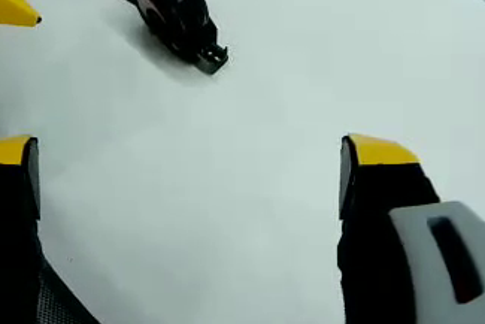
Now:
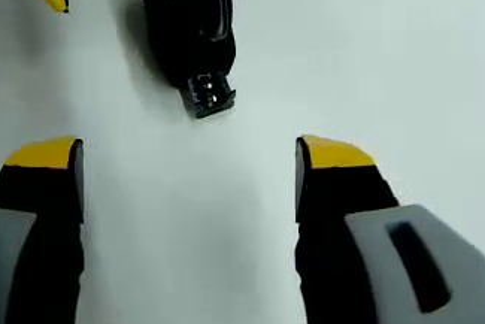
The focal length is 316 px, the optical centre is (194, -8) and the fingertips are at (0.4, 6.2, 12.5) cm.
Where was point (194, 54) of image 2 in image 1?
[194, 39]
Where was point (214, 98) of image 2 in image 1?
[216, 58]
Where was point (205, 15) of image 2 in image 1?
[195, 12]
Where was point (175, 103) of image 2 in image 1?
[196, 72]
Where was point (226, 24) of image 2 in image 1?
[206, 14]
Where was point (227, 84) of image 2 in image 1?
[219, 47]
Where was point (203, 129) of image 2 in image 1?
[219, 78]
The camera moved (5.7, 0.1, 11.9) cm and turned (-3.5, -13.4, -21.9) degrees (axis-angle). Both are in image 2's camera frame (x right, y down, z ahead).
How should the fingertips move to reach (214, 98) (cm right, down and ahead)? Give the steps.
Same point in image 1: (216, 58)
Lens distortion: small
Corrected for the turn = (216, 58) rotated by (3.5, 13.4, 21.9) degrees = (267, 58)
Shift in x = 267 − 214 = 53 px
Pixels from centre = 267 − 194 = 73 px
Depth = (focal length × move right − pixels from centre × move ahead) / shift = (316 × 5.7 − 73 × 11.9) / 53 = (1801.2 − 868.7) / 53 = 932.5 / 53 = 17.6 cm
Right of the camera ≈ 1.2 cm
Down from the camera ≈ 6.2 cm
Offset = (right, down, depth) − fingertips = (1.2, 6.2, 17.6) − (0.4, 6.2, 12.5) = (0.8, 0.0, 5.1) cm
Would the fingertips close on that exact spot? no
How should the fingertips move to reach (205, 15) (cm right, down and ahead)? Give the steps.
Same point in image 1: (195, 12)
Lens distortion: small
Corrected for the turn = (195, 12) rotated by (3.5, 13.4, 21.9) degrees = (264, 6)
Shift in x = 264 − 205 = 59 px
Pixels from centre = 264 − 194 = 70 px
Depth = (focal length × move right − pixels from centre × move ahead) / shift = (316 × 5.7 − 70 × 11.9) / 59 = (1801.2 − 833) / 59 = 968.2 / 59 = 16.4 cm
Right of the camera = (x − centre x) × depth / focal length = (205 − 194) × 16.4 / 316 = 0.6 cm
Down from the camera = (y − centre y) × depth / focal length = (15 − (-8)) × 16.4 / 316 = 1.2 cm
Offset = (right, down, depth) − fingertips = (0.6, 1.2, 16.4) − (0.4, 6.2, 12.5) = (0.2, -5.0, 3.9) cm
Would the fingertips close on that exact spot? no
